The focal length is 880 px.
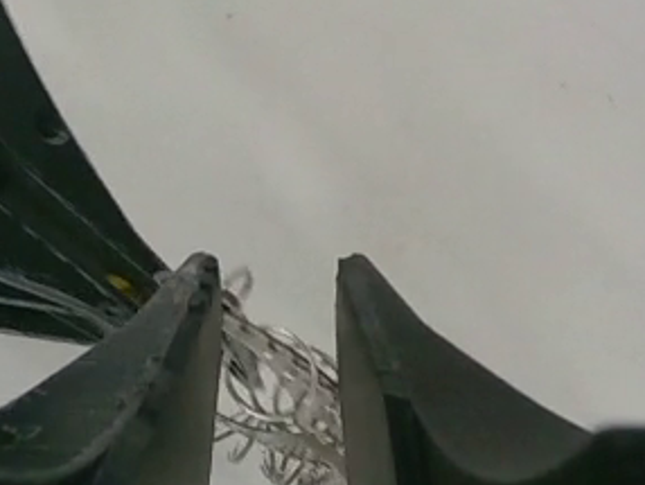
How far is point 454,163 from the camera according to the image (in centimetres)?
48.8

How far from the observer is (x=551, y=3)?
54.2 centimetres

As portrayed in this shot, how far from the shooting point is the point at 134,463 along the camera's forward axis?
6.8 centimetres

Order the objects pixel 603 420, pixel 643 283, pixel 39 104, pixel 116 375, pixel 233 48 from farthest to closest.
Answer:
pixel 233 48 → pixel 643 283 → pixel 603 420 → pixel 39 104 → pixel 116 375

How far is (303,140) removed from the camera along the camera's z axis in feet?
1.636

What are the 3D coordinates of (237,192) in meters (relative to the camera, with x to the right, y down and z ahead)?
(-0.047, -0.028, 0.484)

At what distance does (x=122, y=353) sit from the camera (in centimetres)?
9.9

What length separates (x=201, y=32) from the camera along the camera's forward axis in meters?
0.538

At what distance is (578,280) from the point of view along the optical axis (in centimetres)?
45.4

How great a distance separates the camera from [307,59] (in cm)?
52.6

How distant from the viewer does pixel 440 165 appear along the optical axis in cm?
48.9

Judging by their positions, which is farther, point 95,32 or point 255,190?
point 95,32

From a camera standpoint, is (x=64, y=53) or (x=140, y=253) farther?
(x=64, y=53)

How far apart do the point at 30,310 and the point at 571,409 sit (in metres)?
0.276

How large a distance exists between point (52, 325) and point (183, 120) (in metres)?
0.281

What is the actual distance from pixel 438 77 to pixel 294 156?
10.0cm

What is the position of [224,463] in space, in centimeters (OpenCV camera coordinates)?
(-4.6, 10.2, 41.6)

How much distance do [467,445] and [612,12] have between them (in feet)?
1.694

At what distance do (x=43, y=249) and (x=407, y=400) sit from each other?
14.2 cm

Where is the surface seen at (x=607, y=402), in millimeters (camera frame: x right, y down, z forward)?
(134, 75, 425)

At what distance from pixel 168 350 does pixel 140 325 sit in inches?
0.39

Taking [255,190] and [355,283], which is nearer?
[355,283]

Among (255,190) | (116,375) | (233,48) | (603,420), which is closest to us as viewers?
(116,375)
